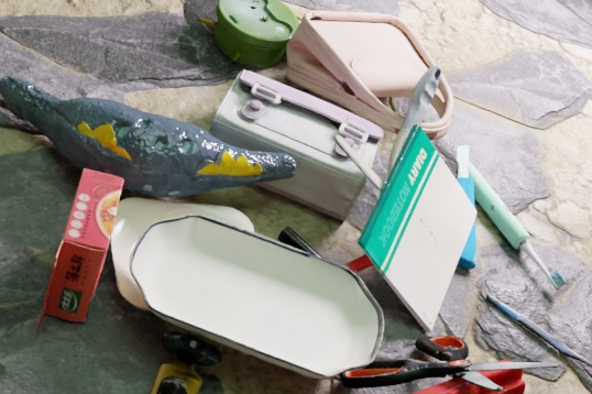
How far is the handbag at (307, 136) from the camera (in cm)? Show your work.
Edges: (213, 116), (366, 181)
Physical size ≈ 20.5 cm
Size in the image = sqrt((366 - 213)^2 + (181 - 116)^2) = 166 px
Focal length ≈ 1010 px
Depth = focal length * physical size / size in the image = 1010 * 20.5 / 166 = 124.7 cm
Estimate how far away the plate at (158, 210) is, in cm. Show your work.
Edges: (111, 232), (253, 232)
Physical size ≈ 15.2 cm
Size in the image = 253 - 111 = 142 px
Depth = focal length * physical size / size in the image = 1010 * 15.2 / 142 = 108.1 cm
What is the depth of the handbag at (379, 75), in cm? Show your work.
Edges: (293, 34), (453, 112)
Physical size ≈ 24.0 cm
Size in the image = sqrt((453 - 293)^2 + (112 - 34)^2) = 178 px
Depth = focal length * physical size / size in the image = 1010 * 24.0 / 178 = 136.2 cm
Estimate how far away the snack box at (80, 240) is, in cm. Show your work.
Edges: (106, 173), (62, 320)
Physical size ≈ 15.1 cm
Size in the image = sqrt((106 - 62)^2 + (320 - 173)^2) = 153 px
Depth = focal length * physical size / size in the image = 1010 * 15.1 / 153 = 99.7 cm
